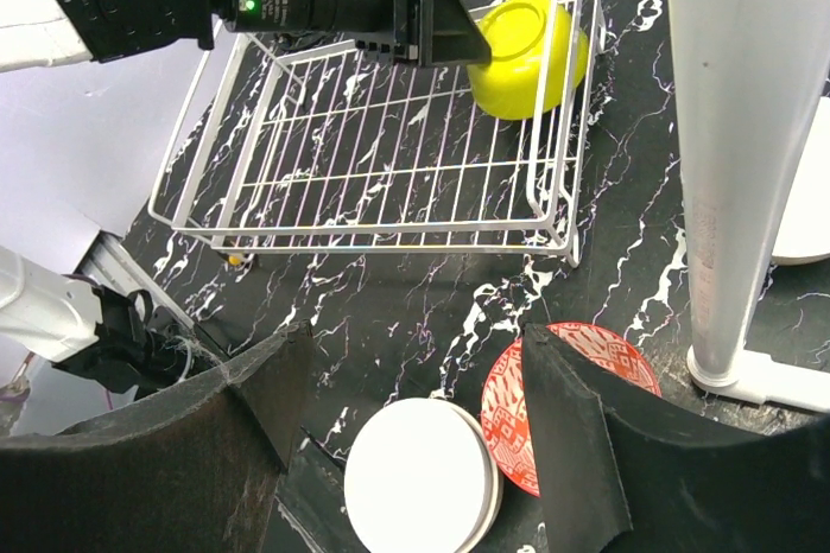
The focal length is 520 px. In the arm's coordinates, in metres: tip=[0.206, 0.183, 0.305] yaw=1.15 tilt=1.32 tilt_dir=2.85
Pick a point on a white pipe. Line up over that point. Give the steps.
White pipe: at (743, 161)
Going straight down, the gripper lands at: (603, 433)
Gap right in the picture ≈ 0.088 m
Gap up in the picture ≈ 0.018 m
Picture right, in the arm's axes = (cos(yaw), sin(yaw)) = (cos(1.15), sin(1.15)) = (0.408, 0.913)
Picture up, in the arm's axes = (-sin(yaw), cos(yaw)) = (-0.913, 0.408)
Move = gap right × picture right + gap up × picture up = 0.088 × (0.408, 0.913) + 0.018 × (-0.913, 0.408) = (0.019, 0.088) m
Goal = tip + move = (0.206, 0.183) + (0.019, 0.088) = (0.225, 0.271) m
Distance to move = √(0.019² + 0.088²) = 0.090 m
Lined up before moving (within 0.02 m)? 0.090 ≥ 0.02, so no
